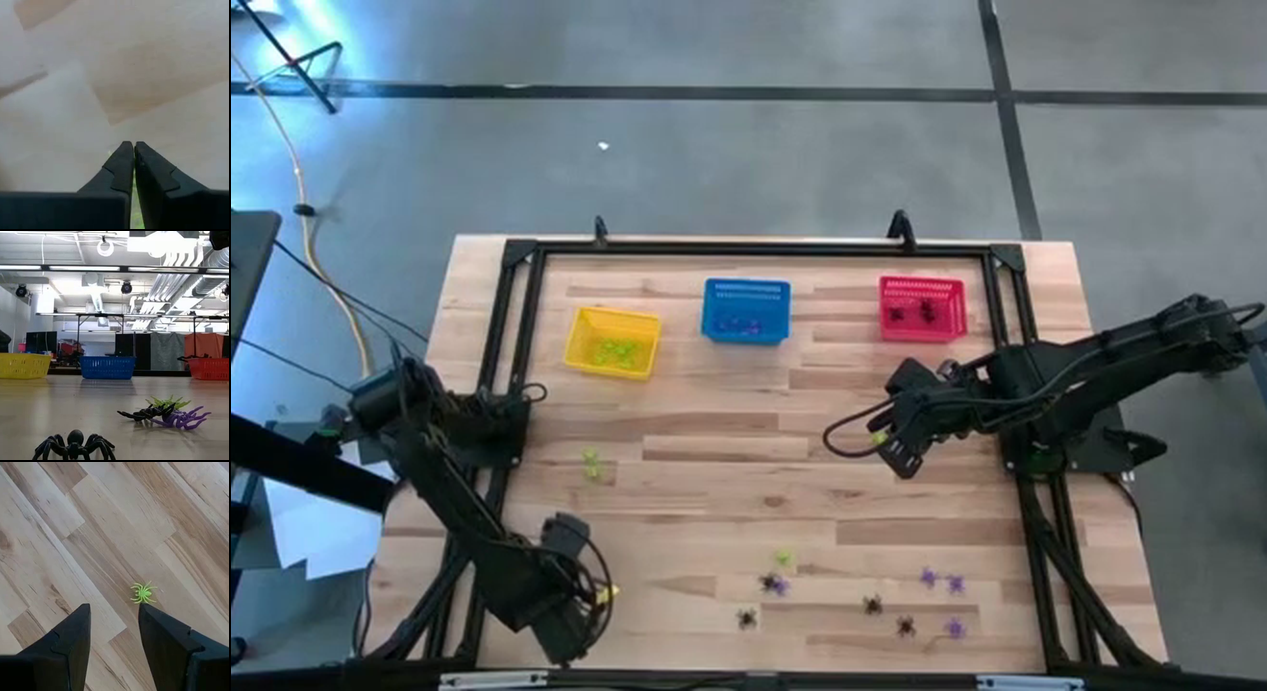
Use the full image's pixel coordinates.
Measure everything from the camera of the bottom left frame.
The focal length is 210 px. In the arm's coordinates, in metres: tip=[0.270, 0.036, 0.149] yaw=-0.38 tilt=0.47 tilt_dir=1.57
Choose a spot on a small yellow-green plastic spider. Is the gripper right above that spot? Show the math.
Small yellow-green plastic spider: pixel (143, 592)
Spot straight below the gripper: (128, 600)
Offset right in the image ≈ 0.019 m
Offset up in the image ≈ 0.011 m
Image right, in the arm's axes = (cos(yaw), sin(yaw)) = (cos(-0.38), sin(-0.38)) = (0.929, -0.371)
Image up, in the arm's axes = (-sin(yaw), cos(yaw)) = (0.371, 0.929)
Move = offset right * image right + offset up * image up = 0.019 * (0.929, -0.371) + 0.011 * (0.371, 0.929) = (0.022, 0.003) m
Goal = tip + move = (0.270, 0.036) + (0.022, 0.003) = (0.292, 0.039) m
Length of the move = sqrt(0.022^2 + 0.003^2) = 0.022 m
Lined up (within 0.02 m)? 0.022 >= 0.02, so no
